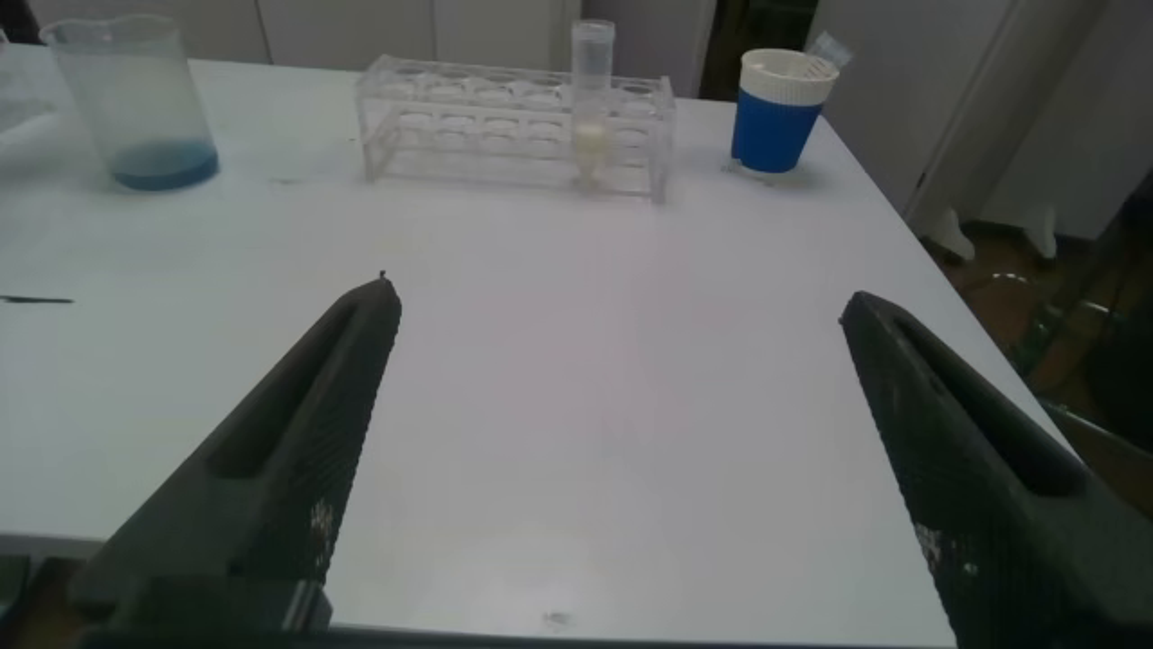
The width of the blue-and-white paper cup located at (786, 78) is 2.5 inches.
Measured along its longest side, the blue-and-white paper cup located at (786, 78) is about 4.0 inches.
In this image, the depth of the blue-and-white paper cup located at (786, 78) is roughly 17.7 inches.
